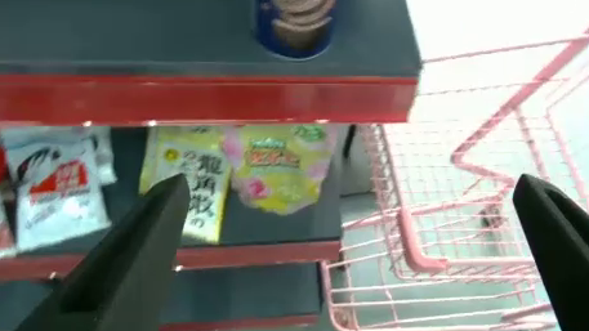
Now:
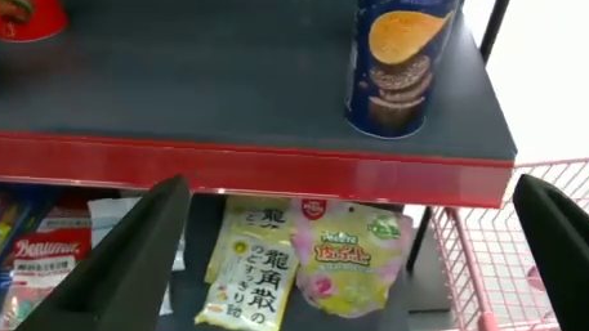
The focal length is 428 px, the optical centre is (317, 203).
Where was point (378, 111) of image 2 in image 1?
[284, 33]
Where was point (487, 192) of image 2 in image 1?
[397, 109]
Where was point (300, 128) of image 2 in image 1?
[207, 52]
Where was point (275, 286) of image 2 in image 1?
[211, 191]
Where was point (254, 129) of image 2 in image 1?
[158, 56]
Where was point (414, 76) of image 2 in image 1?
out of view
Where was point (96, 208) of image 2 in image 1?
[3, 125]
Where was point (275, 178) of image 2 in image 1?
[187, 107]
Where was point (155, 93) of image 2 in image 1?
[38, 14]
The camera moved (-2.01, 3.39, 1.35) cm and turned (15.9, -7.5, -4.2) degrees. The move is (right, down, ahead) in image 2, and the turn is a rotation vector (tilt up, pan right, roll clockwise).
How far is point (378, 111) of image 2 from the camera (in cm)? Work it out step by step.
Same point in image 1: (284, 33)
Lens distortion: small
Without the rotation = (284, 33) rotated by (-15.9, 7.5, 4.2) degrees = (348, 160)
Shift in y = 160 − 111 = 49 px
Pixels from centre = 160 − 203 = -43 px
Depth = (focal length × move down − pixels from centre × move ahead) ÷ shift = (428 × 3.39 − (-43) × 1.35) ÷ 49 = (1450.92 − (-58.05)) ÷ 49 = 1508.97 ÷ 49 = 30.8 cm
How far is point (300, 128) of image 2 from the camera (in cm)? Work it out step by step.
Same point in image 1: (207, 52)
Lens distortion: small
Without the rotation = (207, 52) rotated by (-15.9, 7.5, 4.2) degrees = (276, 174)
Shift in y = 174 − 128 = 46 px
Pixels from centre = 174 − 203 = -29 px
Depth = (focal length × move down − pixels from centre × move ahead) ÷ shift = (428 × 3.39 − (-29) × 1.35) ÷ 46 = (1450.92 − (-39.15)) ÷ 46 = 1490.07 ÷ 46 = 32.4 cm
